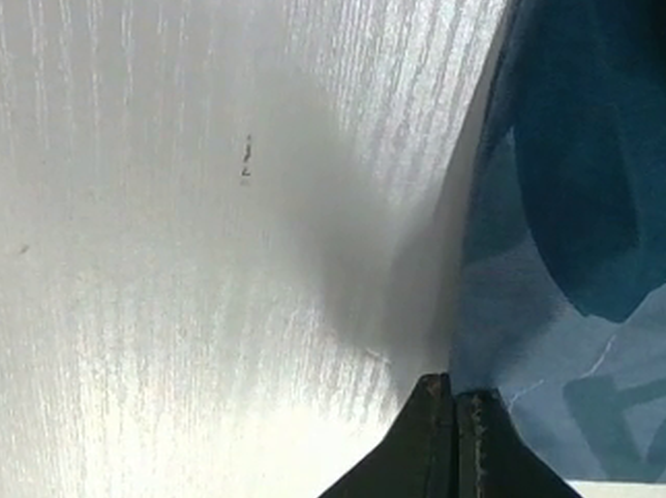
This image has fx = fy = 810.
Find the distance between the spot at pixel x=73, y=187 and the camera. (in centimeters)
11.2
What's the camera-distance offset of the spot at pixel x=623, y=265 beyond the spot at pixel x=201, y=180? (in centimeters)
2.3
What is the true 3D distance from the spot at pixel x=598, y=25 to the spot at pixel x=445, y=476? (in centimeters)
6.7
camera to the spot at pixel x=598, y=25 distance pls
(in centimeters)
11.3
What's the 3D distance the spot at pixel x=623, y=265 to the spot at pixel x=565, y=137? (in centimeters)
3.0
I want to know how far the spot at pixel x=445, y=476 is from the camera. (in centimeters)
9.5
Estimate how far from the lens the spot at pixel x=565, y=137 is. (in centimeters)
12.3
